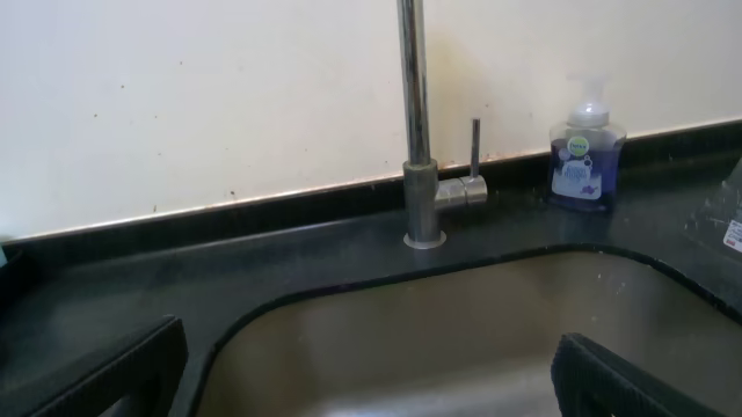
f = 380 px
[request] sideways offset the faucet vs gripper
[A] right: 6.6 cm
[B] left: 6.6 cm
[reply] [A]
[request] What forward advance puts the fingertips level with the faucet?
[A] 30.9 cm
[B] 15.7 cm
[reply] [A]
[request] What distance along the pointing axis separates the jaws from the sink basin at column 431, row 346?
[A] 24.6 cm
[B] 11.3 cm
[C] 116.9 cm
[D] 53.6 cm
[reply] [A]
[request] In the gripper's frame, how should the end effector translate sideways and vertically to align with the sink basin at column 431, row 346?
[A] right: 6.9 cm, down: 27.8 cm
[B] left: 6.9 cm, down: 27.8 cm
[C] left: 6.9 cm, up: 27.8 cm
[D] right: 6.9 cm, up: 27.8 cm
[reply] [A]
